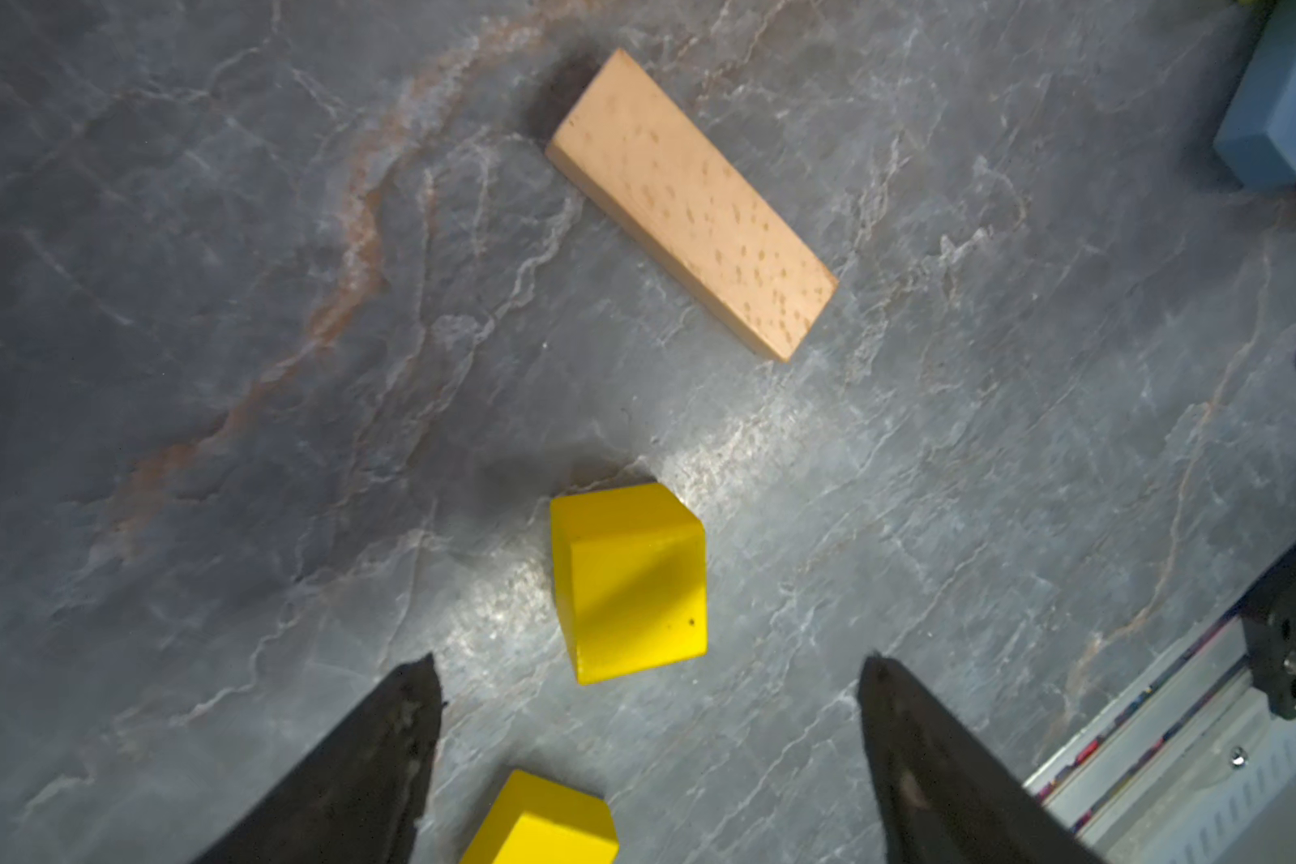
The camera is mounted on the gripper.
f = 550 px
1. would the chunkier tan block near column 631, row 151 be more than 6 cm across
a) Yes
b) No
b) No
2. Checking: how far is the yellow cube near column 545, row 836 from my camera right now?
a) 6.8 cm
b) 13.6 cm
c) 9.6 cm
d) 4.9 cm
b) 13.6 cm
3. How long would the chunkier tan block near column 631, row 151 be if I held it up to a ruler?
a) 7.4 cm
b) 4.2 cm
a) 7.4 cm
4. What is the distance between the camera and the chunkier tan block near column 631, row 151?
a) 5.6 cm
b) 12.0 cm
b) 12.0 cm
